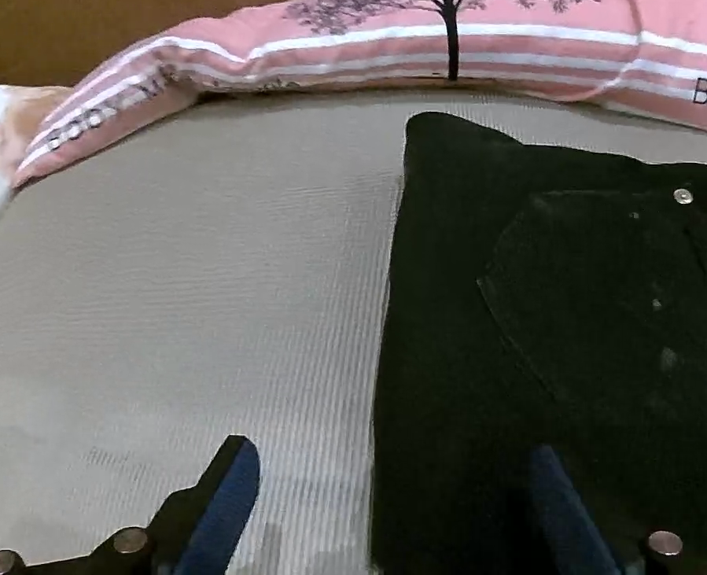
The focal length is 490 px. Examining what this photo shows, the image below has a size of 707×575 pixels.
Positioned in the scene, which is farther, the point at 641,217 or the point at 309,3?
the point at 309,3

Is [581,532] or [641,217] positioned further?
[641,217]

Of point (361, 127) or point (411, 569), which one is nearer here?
point (411, 569)

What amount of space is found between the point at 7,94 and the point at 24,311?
0.344 metres

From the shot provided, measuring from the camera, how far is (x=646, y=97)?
12.05 inches

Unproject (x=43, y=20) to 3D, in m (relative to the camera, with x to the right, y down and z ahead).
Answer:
(-0.486, -0.415, 0.550)

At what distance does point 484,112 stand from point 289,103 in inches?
6.49

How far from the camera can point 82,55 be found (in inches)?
23.62

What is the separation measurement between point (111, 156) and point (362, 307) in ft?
1.003

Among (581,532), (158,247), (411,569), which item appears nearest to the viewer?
(581,532)

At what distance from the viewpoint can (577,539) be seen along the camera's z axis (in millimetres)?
77

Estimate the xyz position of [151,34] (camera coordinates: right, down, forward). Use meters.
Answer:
(-0.285, -0.351, 0.565)

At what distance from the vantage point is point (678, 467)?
5.76 inches

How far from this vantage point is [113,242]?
1.039 feet

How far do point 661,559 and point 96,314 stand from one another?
1.000 ft

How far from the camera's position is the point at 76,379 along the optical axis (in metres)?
0.246

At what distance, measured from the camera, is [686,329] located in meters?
0.177

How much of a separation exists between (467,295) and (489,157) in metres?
0.082

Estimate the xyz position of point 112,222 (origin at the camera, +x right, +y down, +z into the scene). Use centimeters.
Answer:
(-18.2, -5.0, 33.2)

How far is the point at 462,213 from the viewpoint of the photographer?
8.97 inches

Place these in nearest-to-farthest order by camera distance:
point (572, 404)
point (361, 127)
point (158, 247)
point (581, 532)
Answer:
point (581, 532), point (572, 404), point (158, 247), point (361, 127)

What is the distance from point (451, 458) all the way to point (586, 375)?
0.065m

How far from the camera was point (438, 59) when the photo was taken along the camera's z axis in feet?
1.100
